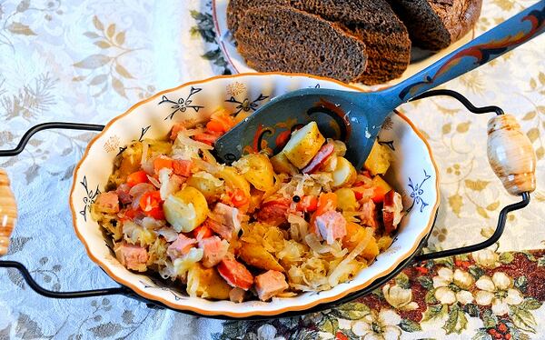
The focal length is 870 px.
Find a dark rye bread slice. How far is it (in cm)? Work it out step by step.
Pixel: (298, 44)
Edge pixels: (236, 29), (366, 61)
Span in the image = √((366 - 236)² + (61 - 29)²) = 134 px
Actual span ≈ 11.3 cm
Depth = focal length × actual span / span in the image = 870 × 11.3 / 134 = 73.4 cm
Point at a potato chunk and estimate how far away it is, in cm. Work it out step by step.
Pixel: (303, 145)
Edge pixels: (292, 163), (317, 125)
Span in the image = √((317 - 292)² + (163 - 125)²) = 45 px
Actual span ≈ 3.2 cm
Depth = focal length × actual span / span in the image = 870 × 3.2 / 45 = 61.9 cm
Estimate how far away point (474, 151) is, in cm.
71.2
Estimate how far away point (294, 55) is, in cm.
74.2
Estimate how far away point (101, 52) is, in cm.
76.0
